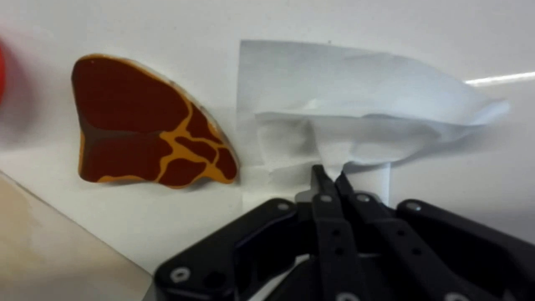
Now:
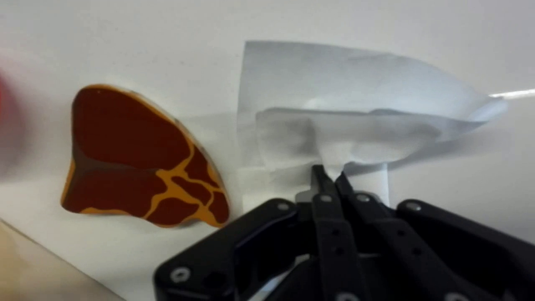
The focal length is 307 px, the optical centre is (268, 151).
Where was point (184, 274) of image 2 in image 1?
on the gripper
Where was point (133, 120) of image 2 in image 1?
[127, 85]
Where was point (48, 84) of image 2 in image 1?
[48, 51]
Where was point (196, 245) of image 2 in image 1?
on the gripper
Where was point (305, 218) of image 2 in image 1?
on the gripper
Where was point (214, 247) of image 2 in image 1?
on the gripper
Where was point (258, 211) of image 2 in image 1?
on the gripper
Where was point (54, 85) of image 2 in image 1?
[54, 53]
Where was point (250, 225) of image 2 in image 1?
on the gripper
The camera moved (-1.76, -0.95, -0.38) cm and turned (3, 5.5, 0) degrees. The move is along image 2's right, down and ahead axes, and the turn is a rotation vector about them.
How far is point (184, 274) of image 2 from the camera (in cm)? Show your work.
Same point in image 1: it moves with the camera, so can't triangulate
Depth by eye ≈ 8.5 cm
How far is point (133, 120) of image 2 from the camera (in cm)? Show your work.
Same point in image 1: (127, 85)
Lens distortion: small
With the camera's turn undone = (127, 85) rotated by (-3, -5.5, 0) degrees = (91, 99)
Shift in x = 91 − 133 = -42 px
Pixels from centre = 91 − 268 = -177 px
Depth = (focal length × move right − pixels from centre × move ahead) / shift = (307 × (-1.76) − (-177) × (-0.38)) / (-42) = (-540.32 − 67.26) / (-42) = -607.58 / (-42) = 14.5 cm
